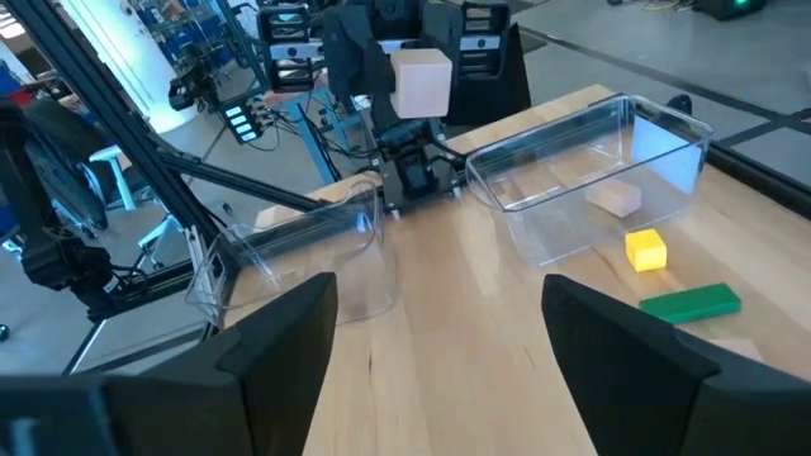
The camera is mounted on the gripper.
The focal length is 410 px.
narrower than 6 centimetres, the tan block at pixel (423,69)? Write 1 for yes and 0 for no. 1
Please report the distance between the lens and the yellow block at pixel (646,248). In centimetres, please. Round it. 42 centimetres, roughly.
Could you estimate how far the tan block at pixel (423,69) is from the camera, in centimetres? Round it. Depth: 27 centimetres.
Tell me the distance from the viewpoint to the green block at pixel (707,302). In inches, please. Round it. That's 14 inches.
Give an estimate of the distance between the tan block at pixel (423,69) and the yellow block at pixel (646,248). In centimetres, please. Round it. Around 31 centimetres.
